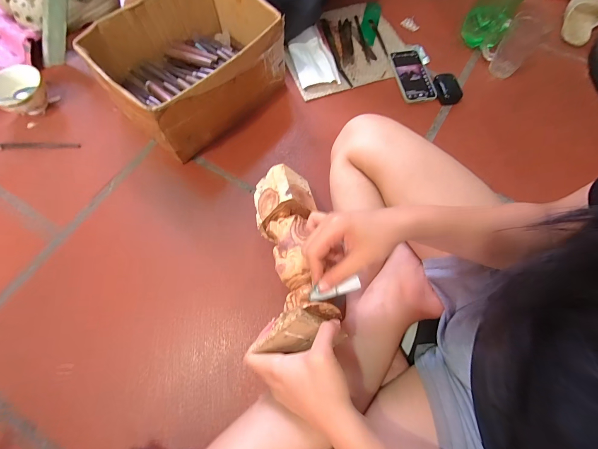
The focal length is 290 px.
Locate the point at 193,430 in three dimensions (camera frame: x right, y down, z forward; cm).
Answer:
(-15.7, 30.8, 42.9)

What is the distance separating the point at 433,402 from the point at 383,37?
858mm

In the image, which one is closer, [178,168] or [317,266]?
[317,266]

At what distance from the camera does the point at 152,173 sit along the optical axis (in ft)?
1.941

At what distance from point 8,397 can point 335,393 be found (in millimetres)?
556

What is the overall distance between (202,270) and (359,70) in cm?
61.0

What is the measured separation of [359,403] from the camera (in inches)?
13.15

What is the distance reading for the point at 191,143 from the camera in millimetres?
596

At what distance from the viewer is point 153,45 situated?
0.653 metres

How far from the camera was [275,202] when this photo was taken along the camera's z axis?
1.445 ft

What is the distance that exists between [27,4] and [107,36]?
13.50 inches

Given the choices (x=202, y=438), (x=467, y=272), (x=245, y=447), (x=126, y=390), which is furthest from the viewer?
(x=126, y=390)

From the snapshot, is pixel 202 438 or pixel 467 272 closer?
pixel 467 272

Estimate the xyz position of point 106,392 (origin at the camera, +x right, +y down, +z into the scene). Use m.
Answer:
(-0.309, 0.271, 0.467)

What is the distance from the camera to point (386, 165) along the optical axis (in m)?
0.466

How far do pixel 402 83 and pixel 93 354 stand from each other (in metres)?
0.853

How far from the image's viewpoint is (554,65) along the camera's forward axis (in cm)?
76.1

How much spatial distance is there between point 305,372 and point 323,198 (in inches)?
14.70

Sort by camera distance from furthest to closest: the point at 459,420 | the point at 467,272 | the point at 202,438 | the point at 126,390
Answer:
the point at 126,390, the point at 202,438, the point at 467,272, the point at 459,420

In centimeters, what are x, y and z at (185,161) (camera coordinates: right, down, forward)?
(-23.8, -13.2, 61.9)

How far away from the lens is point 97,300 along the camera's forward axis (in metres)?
0.517

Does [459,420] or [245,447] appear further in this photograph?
[459,420]

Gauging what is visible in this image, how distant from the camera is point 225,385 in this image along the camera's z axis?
1.494ft
